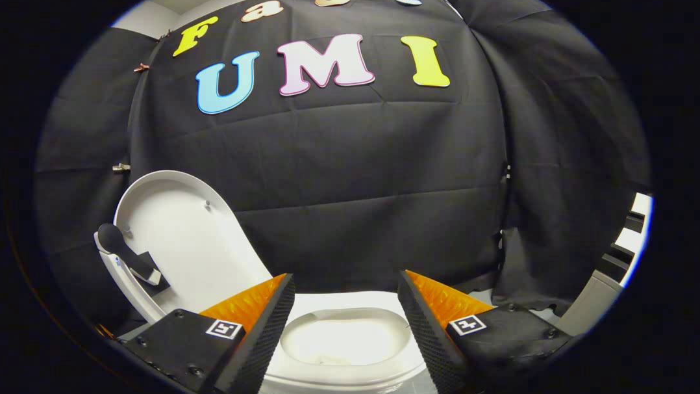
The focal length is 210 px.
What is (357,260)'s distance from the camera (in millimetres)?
792

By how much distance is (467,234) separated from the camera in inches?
31.25

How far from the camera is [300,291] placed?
2.657 ft

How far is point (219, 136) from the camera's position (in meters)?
0.69

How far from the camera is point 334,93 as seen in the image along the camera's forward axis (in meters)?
0.69

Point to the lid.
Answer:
(185, 242)

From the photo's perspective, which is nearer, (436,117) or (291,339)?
(291,339)

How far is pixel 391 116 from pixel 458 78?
39.1 cm

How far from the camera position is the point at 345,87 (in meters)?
0.68

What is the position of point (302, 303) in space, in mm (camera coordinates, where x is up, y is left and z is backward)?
(-292, 112, -441)

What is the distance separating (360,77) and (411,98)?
21.4 cm

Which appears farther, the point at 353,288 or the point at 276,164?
the point at 353,288

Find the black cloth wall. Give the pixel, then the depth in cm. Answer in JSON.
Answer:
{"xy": [341, 197], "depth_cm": 74.9}

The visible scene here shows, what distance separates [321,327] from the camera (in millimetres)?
422

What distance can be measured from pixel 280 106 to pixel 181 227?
583 millimetres

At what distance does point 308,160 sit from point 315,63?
44.9 cm

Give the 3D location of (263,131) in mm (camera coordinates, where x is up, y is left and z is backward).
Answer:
(273, 316, -699)

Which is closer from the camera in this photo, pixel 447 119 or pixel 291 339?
pixel 291 339

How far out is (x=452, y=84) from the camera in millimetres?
686

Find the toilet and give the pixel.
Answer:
(347, 366)
